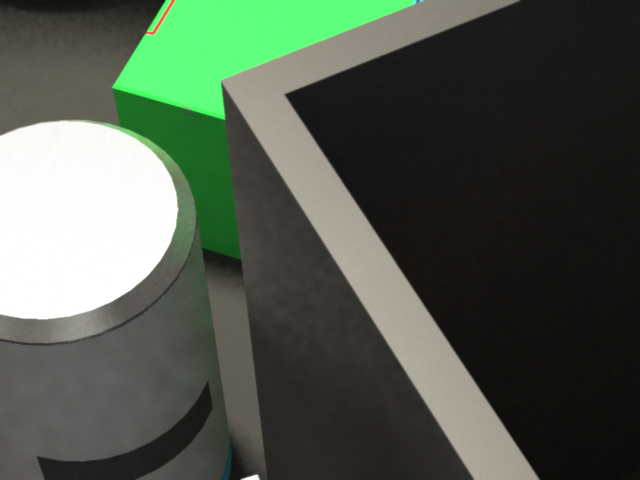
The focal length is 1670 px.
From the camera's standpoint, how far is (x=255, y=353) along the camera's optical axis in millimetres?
348

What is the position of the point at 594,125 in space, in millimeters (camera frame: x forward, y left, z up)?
(332, -55, 23)

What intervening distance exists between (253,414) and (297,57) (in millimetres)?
229

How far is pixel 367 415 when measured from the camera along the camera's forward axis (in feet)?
0.915

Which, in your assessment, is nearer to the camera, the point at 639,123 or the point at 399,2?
the point at 639,123

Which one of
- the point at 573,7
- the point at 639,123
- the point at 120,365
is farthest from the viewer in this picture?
the point at 120,365

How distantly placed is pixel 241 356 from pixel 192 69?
0.294 feet

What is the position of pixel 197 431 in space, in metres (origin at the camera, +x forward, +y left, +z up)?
(0.436, 0.032, -0.050)

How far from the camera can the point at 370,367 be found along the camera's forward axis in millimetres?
265

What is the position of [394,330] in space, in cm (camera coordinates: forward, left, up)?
(25.1, -1.1, -1.4)

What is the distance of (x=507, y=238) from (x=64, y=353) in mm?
105

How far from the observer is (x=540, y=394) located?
41.2cm

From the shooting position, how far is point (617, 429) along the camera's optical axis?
450mm

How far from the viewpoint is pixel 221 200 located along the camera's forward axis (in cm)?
50.9

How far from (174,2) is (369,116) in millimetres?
220

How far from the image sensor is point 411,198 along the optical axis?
32.1 cm

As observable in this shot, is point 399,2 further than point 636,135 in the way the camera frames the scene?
Yes

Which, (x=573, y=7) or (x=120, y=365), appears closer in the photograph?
(x=573, y=7)

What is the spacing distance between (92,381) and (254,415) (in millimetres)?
115

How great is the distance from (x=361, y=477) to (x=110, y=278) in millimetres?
101

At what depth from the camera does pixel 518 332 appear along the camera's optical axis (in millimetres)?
382

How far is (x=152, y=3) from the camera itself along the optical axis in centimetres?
60.1

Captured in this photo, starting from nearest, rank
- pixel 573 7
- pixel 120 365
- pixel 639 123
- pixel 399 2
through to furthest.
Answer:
1. pixel 573 7
2. pixel 639 123
3. pixel 120 365
4. pixel 399 2
